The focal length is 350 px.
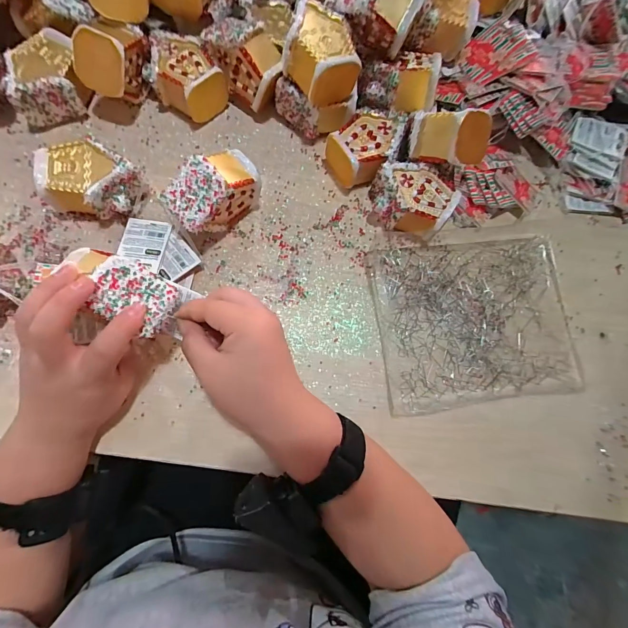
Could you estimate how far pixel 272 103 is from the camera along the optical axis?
1.252ft

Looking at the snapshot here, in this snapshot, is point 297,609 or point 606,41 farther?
point 606,41

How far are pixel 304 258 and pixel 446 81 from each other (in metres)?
0.26

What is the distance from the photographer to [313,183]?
38.4 cm

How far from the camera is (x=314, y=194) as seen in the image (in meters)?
0.38

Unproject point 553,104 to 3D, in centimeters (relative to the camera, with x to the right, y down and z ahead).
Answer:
(26.4, -23.1, 38.4)

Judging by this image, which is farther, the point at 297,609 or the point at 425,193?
the point at 425,193

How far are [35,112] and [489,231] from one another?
484mm

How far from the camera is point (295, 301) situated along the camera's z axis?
35.3 cm

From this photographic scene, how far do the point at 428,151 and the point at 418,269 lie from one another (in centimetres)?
11.6

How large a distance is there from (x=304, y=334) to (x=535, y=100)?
342mm

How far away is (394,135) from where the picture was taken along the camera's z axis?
353mm

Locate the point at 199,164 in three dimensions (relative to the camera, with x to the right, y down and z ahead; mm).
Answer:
(-100, -129, 302)

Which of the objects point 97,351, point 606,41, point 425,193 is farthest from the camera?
point 606,41

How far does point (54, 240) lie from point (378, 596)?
1.410 feet

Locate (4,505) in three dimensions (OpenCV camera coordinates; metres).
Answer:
(-0.228, 0.141, 0.256)

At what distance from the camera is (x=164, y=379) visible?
32.7 centimetres

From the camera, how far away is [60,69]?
0.34m

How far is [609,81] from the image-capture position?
38.2cm

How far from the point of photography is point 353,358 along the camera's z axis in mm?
348

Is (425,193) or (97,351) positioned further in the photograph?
(425,193)

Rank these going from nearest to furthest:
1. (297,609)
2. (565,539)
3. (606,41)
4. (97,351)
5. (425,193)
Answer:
(97,351) → (297,609) → (425,193) → (606,41) → (565,539)

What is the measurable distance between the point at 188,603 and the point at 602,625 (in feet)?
4.32
